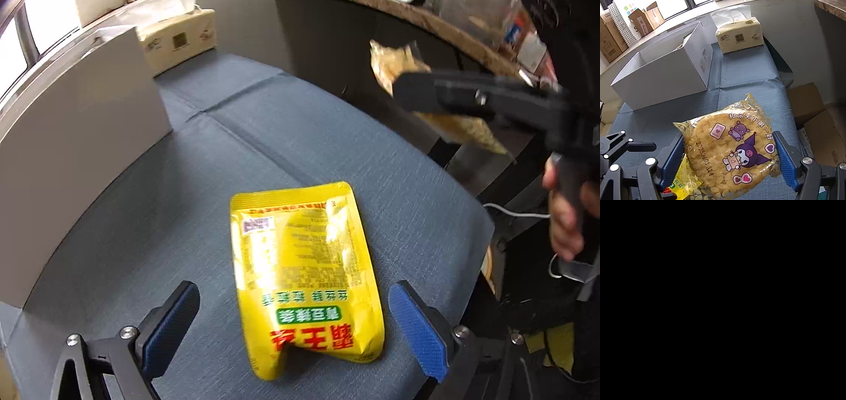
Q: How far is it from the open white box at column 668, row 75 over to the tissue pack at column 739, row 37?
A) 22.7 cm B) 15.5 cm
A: A
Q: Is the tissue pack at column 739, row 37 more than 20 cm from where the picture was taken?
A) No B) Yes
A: B
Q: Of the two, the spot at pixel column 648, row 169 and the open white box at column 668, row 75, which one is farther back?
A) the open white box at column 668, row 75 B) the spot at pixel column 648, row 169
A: A
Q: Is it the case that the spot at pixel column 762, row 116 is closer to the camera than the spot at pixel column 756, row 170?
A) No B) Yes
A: A
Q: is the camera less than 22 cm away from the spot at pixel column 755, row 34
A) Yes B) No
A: B
